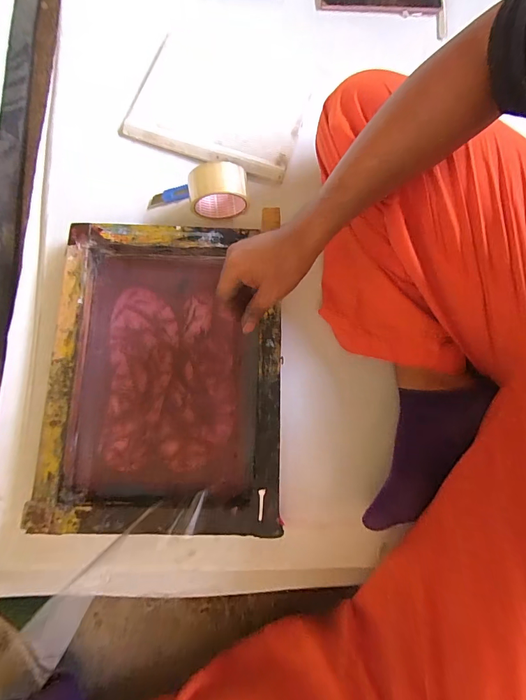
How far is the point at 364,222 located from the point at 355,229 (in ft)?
0.056

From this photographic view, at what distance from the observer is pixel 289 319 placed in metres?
0.547

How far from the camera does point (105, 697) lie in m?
0.527

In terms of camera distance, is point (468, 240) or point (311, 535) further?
point (311, 535)

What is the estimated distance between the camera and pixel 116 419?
1.709 ft

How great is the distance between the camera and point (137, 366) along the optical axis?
531 mm

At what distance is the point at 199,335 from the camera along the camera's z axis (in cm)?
54.4

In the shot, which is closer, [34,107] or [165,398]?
[165,398]

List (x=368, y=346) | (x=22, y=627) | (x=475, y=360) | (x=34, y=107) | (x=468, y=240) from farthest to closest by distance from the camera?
(x=34, y=107) → (x=22, y=627) → (x=368, y=346) → (x=475, y=360) → (x=468, y=240)

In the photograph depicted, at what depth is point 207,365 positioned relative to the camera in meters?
0.541

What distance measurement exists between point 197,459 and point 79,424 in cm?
16.2

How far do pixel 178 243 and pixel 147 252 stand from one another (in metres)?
0.053

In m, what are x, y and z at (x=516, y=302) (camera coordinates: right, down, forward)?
(0.285, -0.060, 0.412)

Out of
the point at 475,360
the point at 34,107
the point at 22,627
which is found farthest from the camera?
the point at 34,107

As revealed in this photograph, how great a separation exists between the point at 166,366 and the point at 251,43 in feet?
2.102

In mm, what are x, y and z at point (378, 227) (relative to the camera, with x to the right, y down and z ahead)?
(144, -158, 439)

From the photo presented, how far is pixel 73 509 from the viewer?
49.5 cm

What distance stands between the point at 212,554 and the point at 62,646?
0.237 meters

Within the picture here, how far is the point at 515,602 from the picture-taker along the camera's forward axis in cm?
39.4

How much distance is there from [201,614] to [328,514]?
0.759 ft

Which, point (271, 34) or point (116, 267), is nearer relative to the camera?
point (116, 267)

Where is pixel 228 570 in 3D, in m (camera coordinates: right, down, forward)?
(-0.045, 0.276, 0.537)

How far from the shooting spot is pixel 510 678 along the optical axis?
36.9 centimetres
